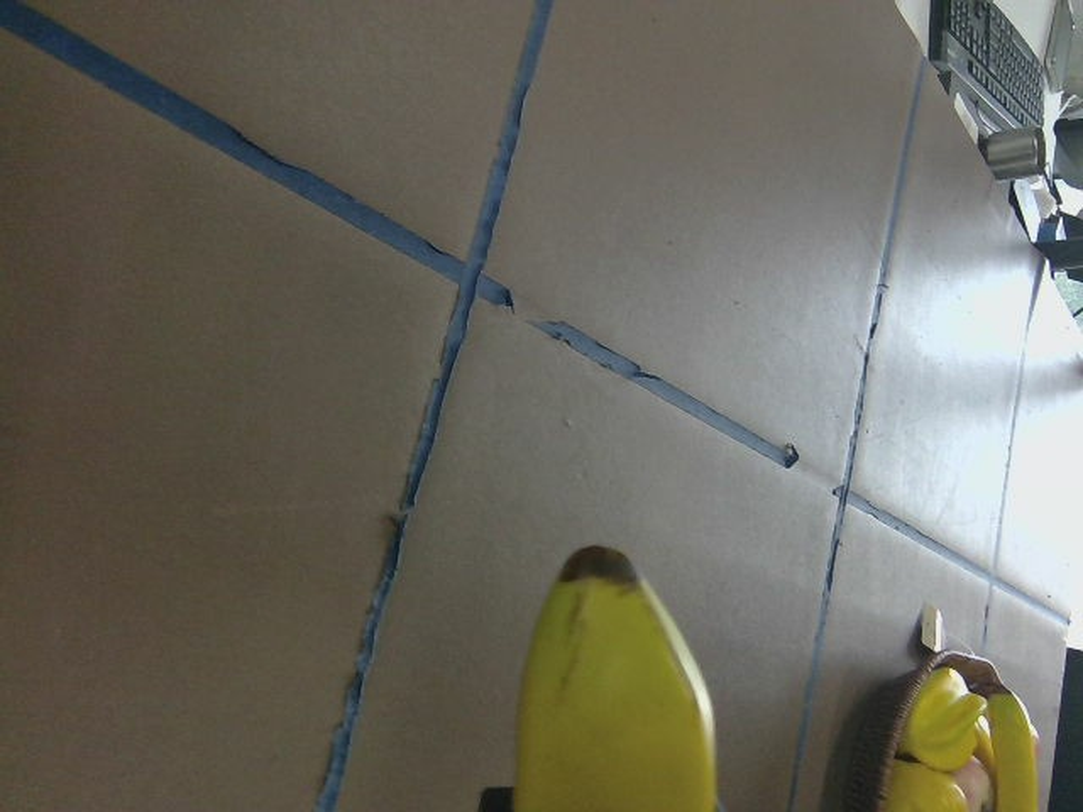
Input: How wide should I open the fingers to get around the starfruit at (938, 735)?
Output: The starfruit at (938, 735): about 5.4 centimetres.
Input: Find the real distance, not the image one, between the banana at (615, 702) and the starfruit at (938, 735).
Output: approx 59.6 centimetres
